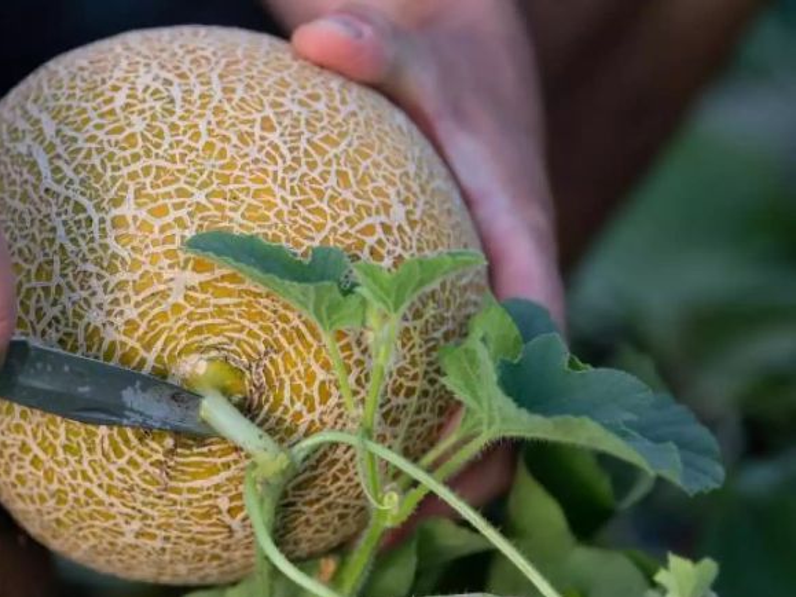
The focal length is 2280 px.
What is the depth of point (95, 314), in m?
0.68
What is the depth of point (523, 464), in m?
0.79
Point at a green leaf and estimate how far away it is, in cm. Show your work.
Position in the image: (572, 403)
Edges: (443, 351), (721, 467)
Size in the image = √((721 − 443)² + (467 − 351)²) = 301 px
True size ≈ 8.3 cm
Distance from the camera = focal length × true size ÷ size in the image = 2280 × 8.3 ÷ 301 = 62.9 cm
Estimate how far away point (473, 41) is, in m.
0.90
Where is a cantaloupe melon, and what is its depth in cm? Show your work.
Position in the image: (173, 307)
Edges: (149, 579), (244, 35)
Size in the image = √((244 − 149)² + (579 − 35)²) = 552 px
True size ≈ 16.9 cm
Distance from the camera = focal length × true size ÷ size in the image = 2280 × 16.9 ÷ 552 = 69.8 cm
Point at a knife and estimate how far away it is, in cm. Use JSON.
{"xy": [92, 389], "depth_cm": 64.9}
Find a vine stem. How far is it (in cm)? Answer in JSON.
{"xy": [371, 471], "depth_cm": 64.3}
